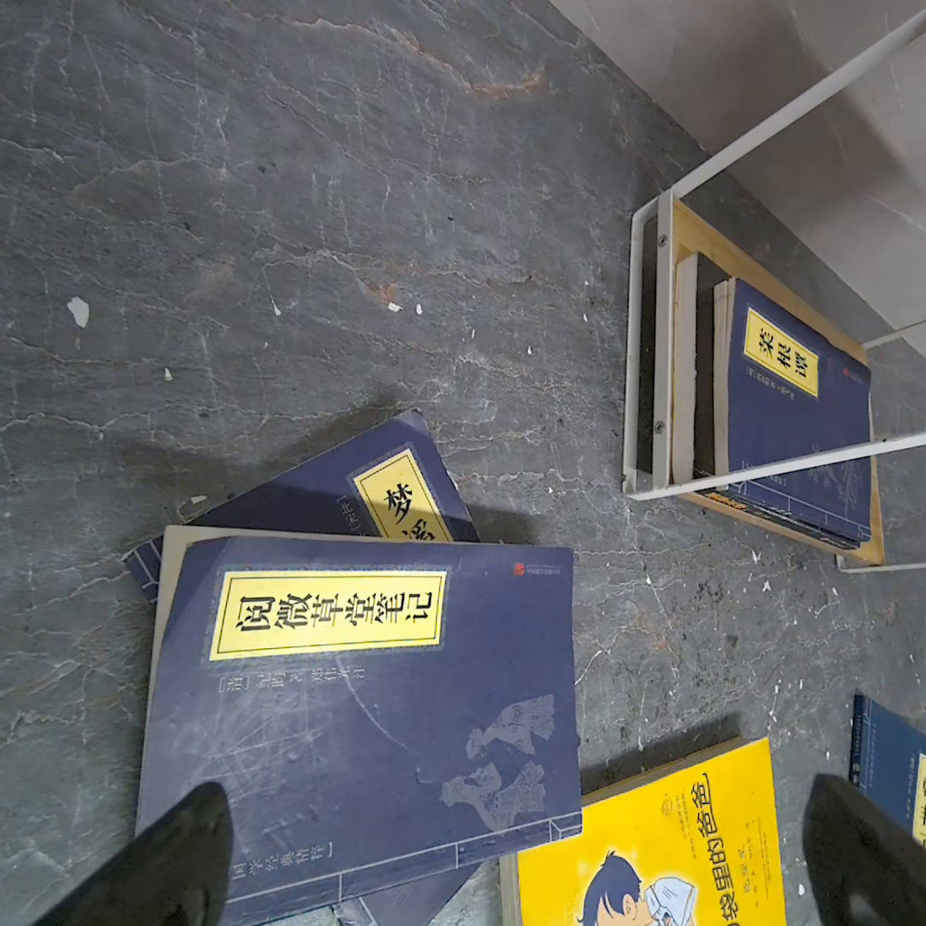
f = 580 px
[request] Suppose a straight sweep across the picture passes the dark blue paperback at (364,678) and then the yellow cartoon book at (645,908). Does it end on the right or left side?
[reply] right
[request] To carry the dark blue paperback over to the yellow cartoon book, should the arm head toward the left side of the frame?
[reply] no
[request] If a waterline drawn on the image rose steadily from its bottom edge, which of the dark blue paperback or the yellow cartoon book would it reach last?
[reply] the dark blue paperback
